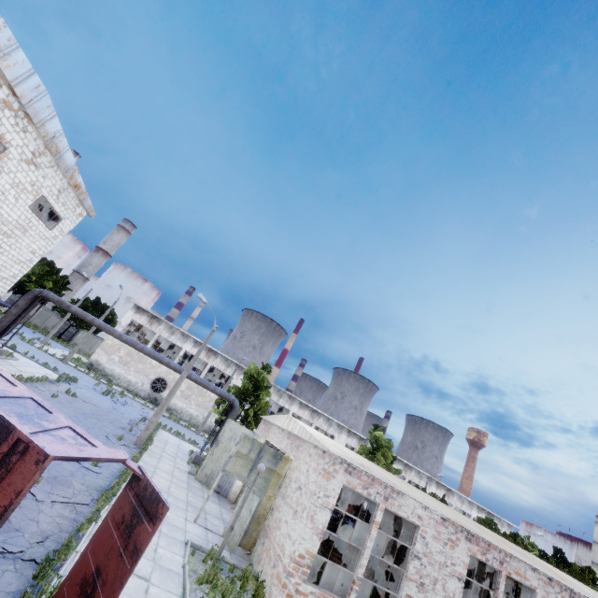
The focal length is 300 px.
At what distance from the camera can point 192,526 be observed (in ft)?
40.3

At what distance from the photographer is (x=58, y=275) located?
159 ft

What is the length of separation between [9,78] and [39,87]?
1.33m

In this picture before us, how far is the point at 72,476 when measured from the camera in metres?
11.0

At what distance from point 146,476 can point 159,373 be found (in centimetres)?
3902

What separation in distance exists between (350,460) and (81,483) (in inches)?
394

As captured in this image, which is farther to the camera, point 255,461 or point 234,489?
point 234,489

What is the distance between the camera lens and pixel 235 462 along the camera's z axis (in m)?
13.4

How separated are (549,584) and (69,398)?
93.0 ft

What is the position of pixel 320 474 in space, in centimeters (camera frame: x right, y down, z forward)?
(83, 661, 1128)

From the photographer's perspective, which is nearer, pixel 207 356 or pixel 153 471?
pixel 153 471

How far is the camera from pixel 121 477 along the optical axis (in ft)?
40.1

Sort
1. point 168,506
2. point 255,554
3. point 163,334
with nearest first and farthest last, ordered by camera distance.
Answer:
point 168,506, point 255,554, point 163,334

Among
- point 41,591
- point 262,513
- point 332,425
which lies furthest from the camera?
point 332,425

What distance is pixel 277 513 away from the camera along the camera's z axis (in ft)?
41.1

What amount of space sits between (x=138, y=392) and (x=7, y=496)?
1579 inches

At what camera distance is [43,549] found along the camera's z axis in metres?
7.05

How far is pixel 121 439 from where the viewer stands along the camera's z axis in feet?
58.4

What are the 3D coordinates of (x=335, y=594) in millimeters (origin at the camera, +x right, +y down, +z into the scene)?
(1256, 10061, 10172)

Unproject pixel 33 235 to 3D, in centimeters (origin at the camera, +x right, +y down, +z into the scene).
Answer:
(-1592, -378, 1791)

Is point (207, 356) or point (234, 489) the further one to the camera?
point (207, 356)

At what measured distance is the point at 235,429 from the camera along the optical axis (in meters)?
19.2

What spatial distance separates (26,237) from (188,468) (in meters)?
17.2
